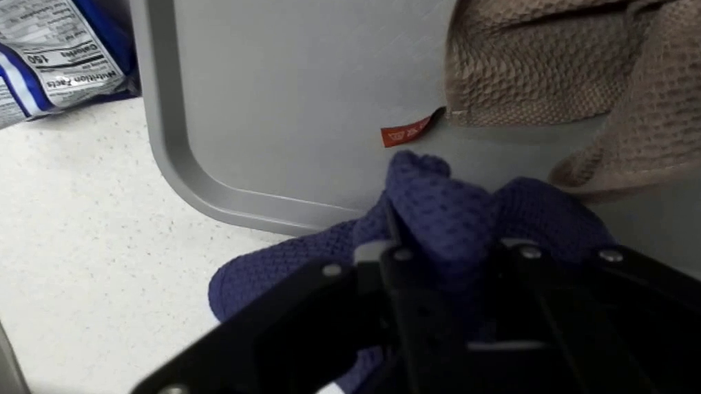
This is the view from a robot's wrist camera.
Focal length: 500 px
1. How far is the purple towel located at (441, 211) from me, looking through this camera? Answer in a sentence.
The distance between the camera and the purple towel located at (441, 211) comes out to 140 mm.
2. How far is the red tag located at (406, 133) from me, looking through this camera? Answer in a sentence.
The distance between the camera and the red tag located at (406, 133) comes out to 297 mm.
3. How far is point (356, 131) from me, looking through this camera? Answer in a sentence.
The distance between the camera and point (356, 131) comes out to 312 mm.
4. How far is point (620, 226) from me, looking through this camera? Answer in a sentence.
The distance between the camera and point (620, 226) comes out to 307 mm.
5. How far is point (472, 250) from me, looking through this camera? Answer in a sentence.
The distance between the camera and point (472, 250) comes out to 132 mm.
